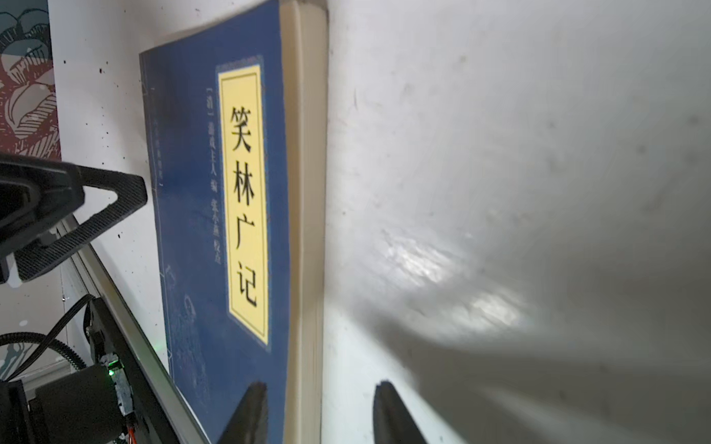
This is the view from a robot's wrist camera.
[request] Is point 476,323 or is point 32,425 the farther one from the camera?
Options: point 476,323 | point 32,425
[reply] point 32,425
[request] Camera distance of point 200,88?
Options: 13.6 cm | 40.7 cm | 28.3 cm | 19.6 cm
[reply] 13.6 cm
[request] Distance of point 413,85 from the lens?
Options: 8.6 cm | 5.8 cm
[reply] 8.6 cm
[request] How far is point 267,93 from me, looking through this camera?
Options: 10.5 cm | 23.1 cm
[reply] 10.5 cm
